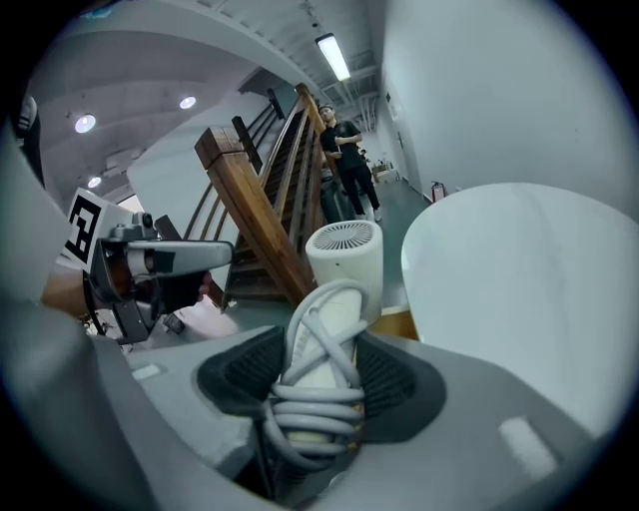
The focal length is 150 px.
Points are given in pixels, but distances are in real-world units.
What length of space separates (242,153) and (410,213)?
2172 millimetres

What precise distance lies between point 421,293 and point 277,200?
1.012 m

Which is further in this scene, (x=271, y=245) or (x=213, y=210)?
(x=213, y=210)

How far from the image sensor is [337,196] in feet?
6.511

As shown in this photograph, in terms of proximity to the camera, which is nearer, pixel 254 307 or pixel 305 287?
pixel 305 287

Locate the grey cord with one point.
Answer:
(318, 395)

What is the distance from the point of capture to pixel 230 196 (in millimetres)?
648

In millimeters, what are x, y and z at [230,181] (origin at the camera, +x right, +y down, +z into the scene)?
(-422, -341, 600)

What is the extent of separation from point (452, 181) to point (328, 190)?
1.405 m

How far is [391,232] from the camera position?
176.7cm

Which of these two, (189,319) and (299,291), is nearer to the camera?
(299,291)

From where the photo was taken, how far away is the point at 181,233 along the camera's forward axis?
1431 millimetres

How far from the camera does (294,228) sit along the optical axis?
1.077 meters

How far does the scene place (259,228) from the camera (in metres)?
0.718

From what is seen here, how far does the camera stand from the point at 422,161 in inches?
64.14

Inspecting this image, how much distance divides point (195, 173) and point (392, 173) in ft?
17.511

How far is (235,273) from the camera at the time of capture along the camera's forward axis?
6.147 feet

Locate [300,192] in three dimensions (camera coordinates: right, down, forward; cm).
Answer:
(-17.4, -52.8, 121.7)
